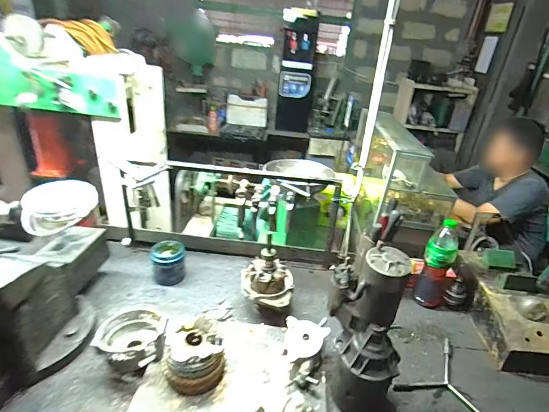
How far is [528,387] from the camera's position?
77.0 centimetres

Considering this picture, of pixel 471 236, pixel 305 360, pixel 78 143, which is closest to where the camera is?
pixel 305 360

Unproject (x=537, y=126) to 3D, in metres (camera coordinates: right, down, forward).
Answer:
(1.227, -0.369, 1.503)

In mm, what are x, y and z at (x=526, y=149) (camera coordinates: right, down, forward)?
(1208, -272, 1549)

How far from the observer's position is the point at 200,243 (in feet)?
3.917

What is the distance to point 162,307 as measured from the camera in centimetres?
93.3

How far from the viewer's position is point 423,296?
983 mm

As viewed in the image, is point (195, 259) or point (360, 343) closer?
point (360, 343)

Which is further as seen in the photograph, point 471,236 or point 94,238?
point 471,236

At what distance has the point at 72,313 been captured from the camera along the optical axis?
84.6cm

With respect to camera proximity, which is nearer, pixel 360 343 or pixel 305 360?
pixel 360 343

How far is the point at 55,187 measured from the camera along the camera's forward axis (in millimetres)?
1031

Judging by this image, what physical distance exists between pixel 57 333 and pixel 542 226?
6.688ft

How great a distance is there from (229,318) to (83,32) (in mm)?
1187

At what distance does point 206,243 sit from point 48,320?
1.726ft

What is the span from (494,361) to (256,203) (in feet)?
2.397

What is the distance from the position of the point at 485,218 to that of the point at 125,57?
1.317 meters

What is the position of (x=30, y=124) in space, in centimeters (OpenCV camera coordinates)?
(-87.1, -29.2, 122.8)

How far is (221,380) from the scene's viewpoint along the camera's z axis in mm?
715

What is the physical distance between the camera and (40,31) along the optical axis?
1.183 m

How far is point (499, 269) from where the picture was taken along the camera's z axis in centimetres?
97.6

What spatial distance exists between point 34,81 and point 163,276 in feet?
2.263

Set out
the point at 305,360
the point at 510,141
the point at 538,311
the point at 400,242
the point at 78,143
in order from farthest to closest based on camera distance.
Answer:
the point at 510,141 → the point at 78,143 → the point at 400,242 → the point at 538,311 → the point at 305,360
